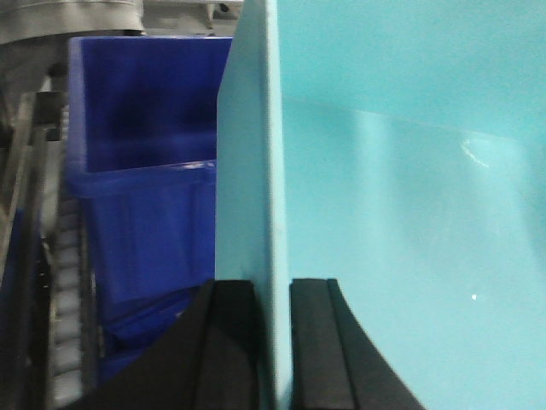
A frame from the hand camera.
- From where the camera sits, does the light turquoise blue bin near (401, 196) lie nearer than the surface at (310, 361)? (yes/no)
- no
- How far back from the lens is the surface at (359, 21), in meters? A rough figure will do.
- 0.23 m
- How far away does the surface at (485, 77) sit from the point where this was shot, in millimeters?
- 263 mm
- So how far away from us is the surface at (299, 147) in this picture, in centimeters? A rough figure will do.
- 25 cm
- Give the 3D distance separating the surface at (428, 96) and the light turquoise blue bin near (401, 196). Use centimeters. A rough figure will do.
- 7 cm
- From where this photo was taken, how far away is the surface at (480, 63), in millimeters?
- 257 mm
